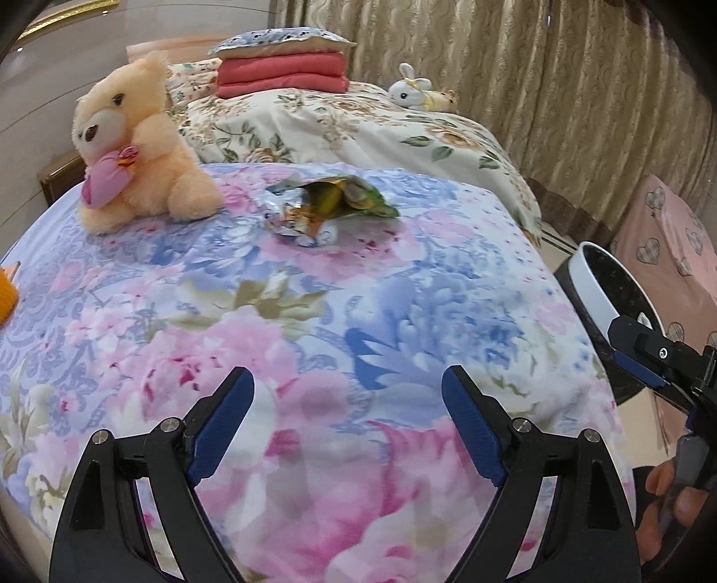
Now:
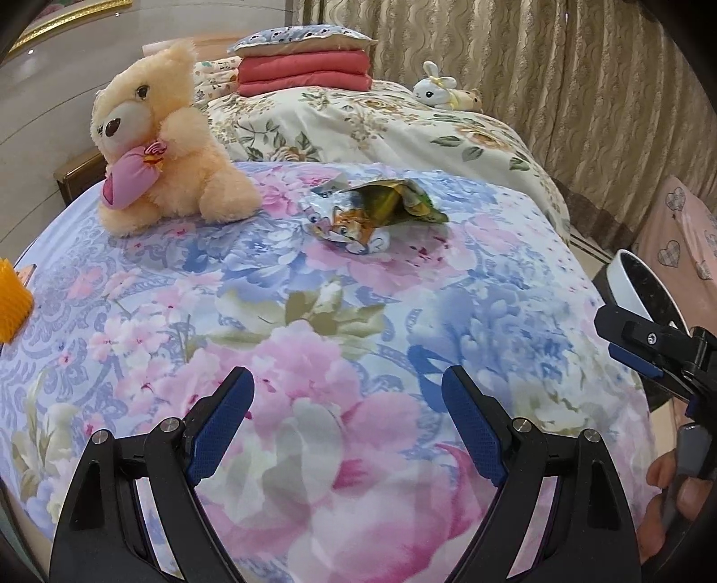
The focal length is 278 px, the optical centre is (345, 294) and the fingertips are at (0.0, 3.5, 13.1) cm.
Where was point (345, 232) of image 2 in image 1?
[293, 227]
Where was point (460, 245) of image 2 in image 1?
[410, 238]
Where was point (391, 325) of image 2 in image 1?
[331, 310]
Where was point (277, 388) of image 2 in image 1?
[222, 364]
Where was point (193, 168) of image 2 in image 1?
[162, 170]
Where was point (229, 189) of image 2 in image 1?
[193, 189]
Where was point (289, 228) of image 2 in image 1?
[247, 224]
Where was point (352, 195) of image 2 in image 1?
[302, 192]
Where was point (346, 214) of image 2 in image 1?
[295, 210]
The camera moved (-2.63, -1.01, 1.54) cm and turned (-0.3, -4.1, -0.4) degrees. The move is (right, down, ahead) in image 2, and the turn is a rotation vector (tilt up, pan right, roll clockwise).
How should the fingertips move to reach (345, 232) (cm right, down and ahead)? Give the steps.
Same point in image 1: (293, 227)
Lens distortion: small
Without the rotation = (293, 227) rotated by (0.3, 4.1, 0.4) degrees = (314, 226)
Shift in x = 314 - 345 = -31 px
Pixels from centre = 314 - 345 = -31 px
Depth = (focal length · move right - pixels from centre · move ahead) / shift = (278 · (-2.63) - (-31) · 1.54) / (-31) = (-731.14 - (-47.74)) / (-31) = -683.4 / (-31) = 22.0 cm
Right of the camera = (x - centre x) · depth / focal length = (345 - 345) · 22.0 / 278 = 0.0 cm
Down from the camera = (y - centre y) · depth / focal length = (232 - 294) · 22.0 / 278 = -4.9 cm
Offset = (right, down, depth) - fingertips = (0.0, -4.9, 22.0) - (0.0, 3.5, 13.1) = (0.0, -8.4, 8.9) cm
If I closed now, would that point be between the fingertips? no
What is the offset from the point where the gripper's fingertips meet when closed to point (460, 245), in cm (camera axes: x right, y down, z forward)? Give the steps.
Same point in image 1: (410, 238)
Lens distortion: too large to triangulate
Depth ≈ 24.9 cm
Right of the camera ≈ 11.2 cm
Down from the camera ≈ -4.8 cm
Offset = (right, down, depth) - fingertips = (11.2, -4.8, 24.9) - (0.0, 3.5, 13.1) = (11.2, -8.3, 11.8) cm
If I closed now, would that point be between the fingertips? no
